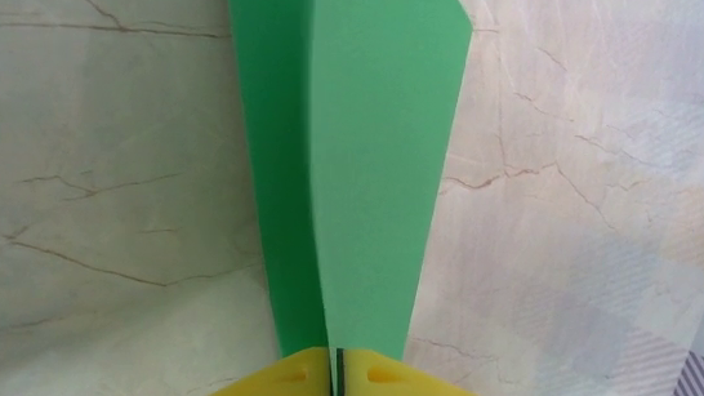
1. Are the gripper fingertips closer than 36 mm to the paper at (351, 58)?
no
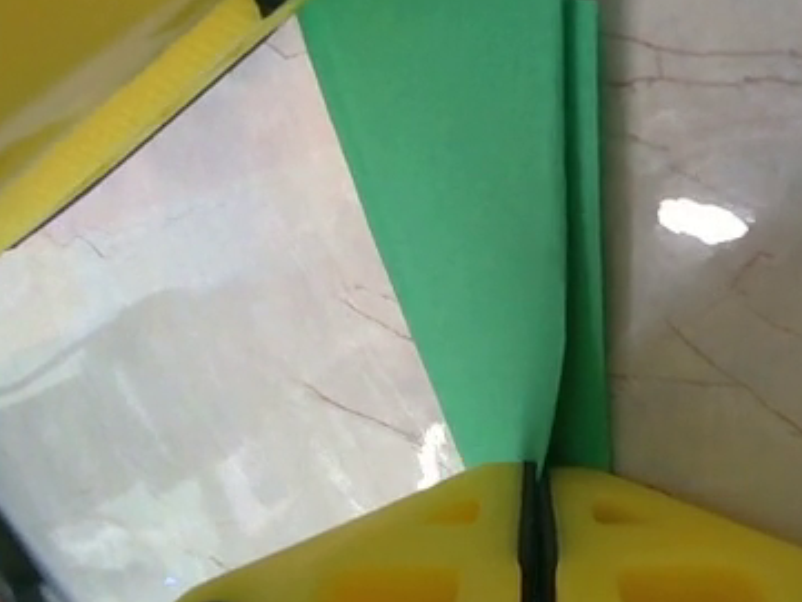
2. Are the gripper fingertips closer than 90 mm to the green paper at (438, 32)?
yes
